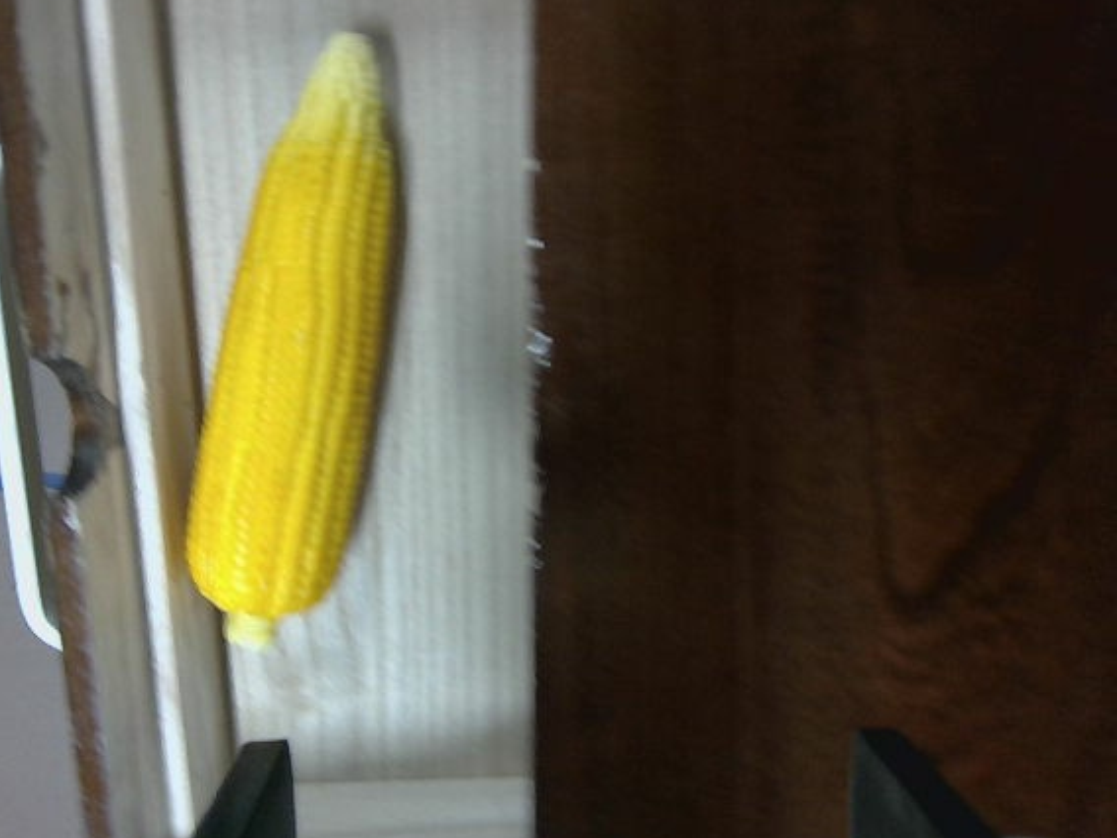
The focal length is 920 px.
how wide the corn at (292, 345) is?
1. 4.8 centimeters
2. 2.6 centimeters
1
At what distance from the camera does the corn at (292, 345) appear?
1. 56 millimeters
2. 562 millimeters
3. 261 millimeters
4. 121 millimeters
3
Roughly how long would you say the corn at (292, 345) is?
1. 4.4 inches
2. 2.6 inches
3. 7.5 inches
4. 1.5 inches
3
